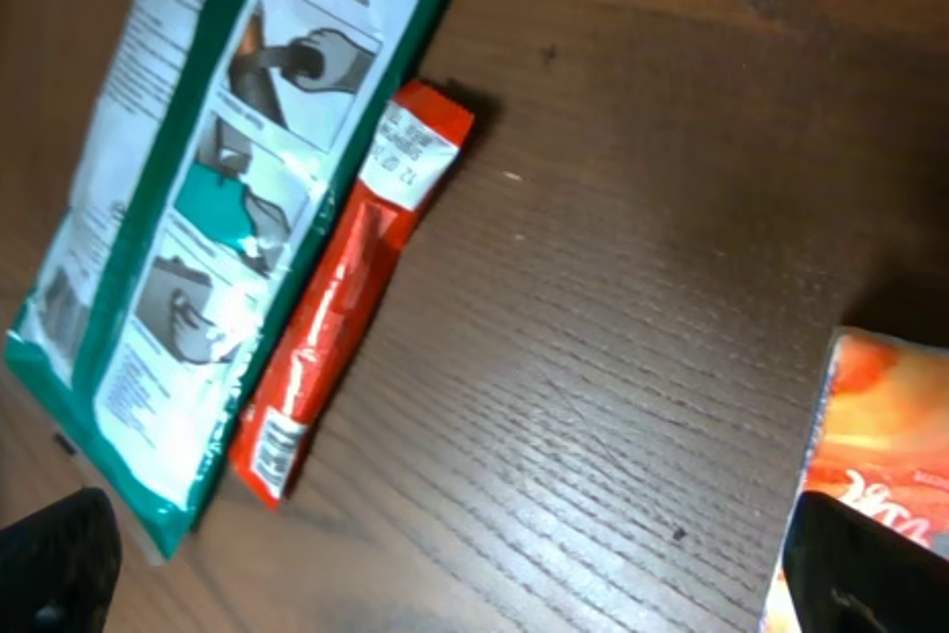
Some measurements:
Which direction, as seen by the camera, would carry the mint-green packet @ (276, 29) away from the red stick packet @ (425, 125) rather than toward it: left or right? -> Left
In a horizontally mirrored copy of this shot, the mint-green packet @ (276, 29) sits on which side of the red stick packet @ (425, 125), left or right? -> Right
Scrolling through this picture from its upper end, which of the red stick packet @ (425, 125) or the mint-green packet @ (276, 29) do you come across first? -> The mint-green packet
